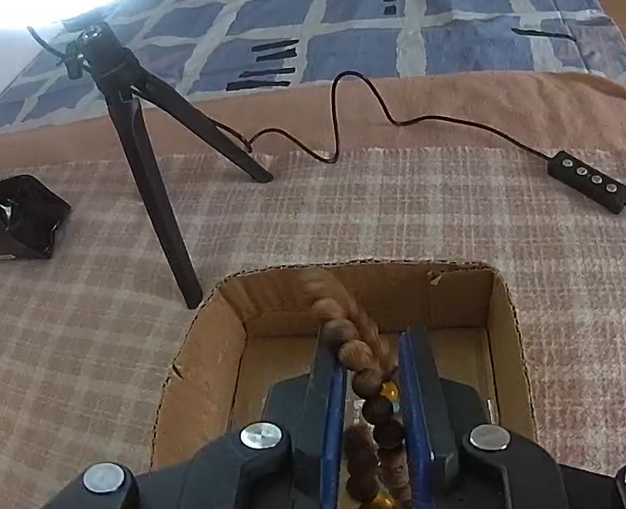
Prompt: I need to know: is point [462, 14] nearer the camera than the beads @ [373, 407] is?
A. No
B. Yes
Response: A. No

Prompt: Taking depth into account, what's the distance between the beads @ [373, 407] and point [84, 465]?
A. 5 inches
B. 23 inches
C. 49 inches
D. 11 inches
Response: D. 11 inches

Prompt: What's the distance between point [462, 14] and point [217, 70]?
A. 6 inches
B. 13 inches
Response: B. 13 inches

